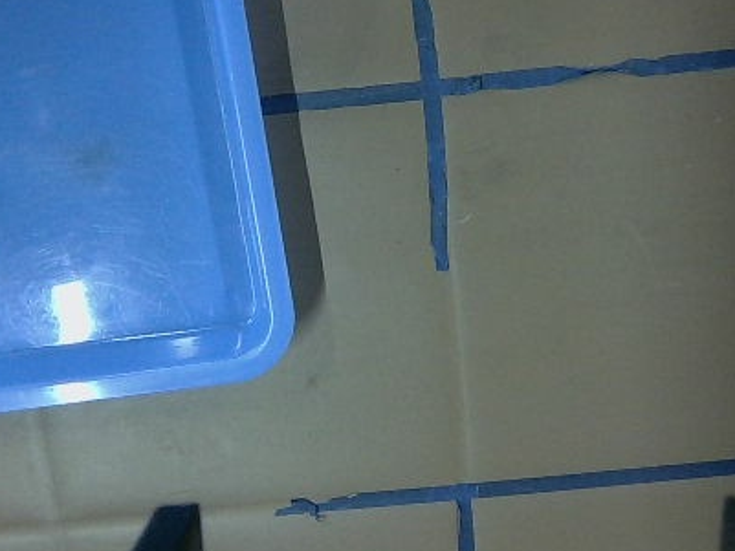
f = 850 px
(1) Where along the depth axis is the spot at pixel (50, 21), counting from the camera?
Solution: Around 17.7 inches.
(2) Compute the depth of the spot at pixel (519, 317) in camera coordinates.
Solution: The depth is 19.2 inches.
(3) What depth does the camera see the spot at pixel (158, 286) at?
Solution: That's 19.2 inches.
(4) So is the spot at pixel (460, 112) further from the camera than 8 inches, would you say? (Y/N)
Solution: Y
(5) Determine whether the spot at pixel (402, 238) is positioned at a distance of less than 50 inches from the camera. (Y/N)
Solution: Y
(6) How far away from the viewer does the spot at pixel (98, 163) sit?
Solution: 18.5 inches from the camera.
